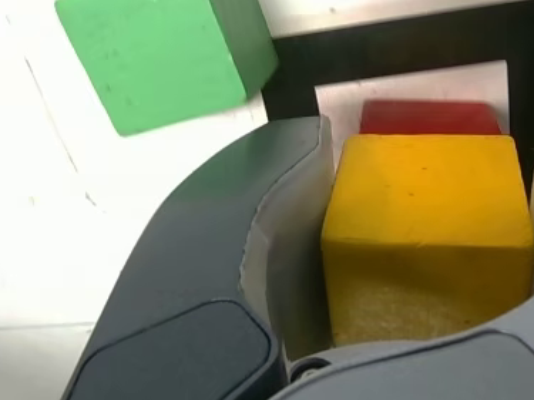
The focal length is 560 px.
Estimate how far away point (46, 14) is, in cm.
18.2
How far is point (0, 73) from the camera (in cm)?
19.3
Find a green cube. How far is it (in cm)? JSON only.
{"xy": [170, 37], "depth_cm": 13.9}
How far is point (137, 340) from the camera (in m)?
0.071
